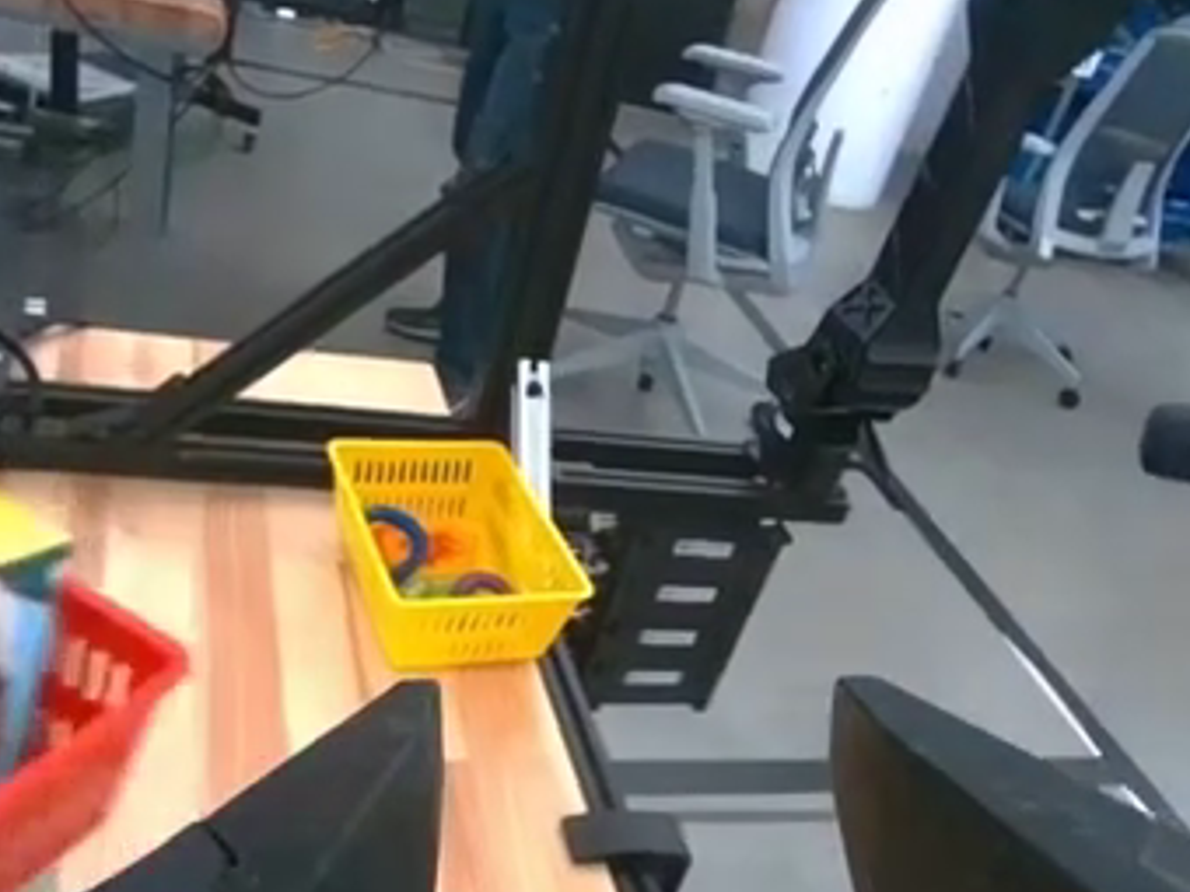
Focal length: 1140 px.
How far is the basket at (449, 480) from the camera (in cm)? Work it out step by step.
Physical size ≈ 12.2 cm
Edge pixels: (352, 559), (561, 536)
Apparent size = √((561 − 352)² + (559 − 536)²) = 210 px
Depth = focal length × physical size / apparent size = 1140 × 12.2 / 210 = 66.2 cm
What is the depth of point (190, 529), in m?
0.663
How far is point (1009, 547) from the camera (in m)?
2.821
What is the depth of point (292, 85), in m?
4.024
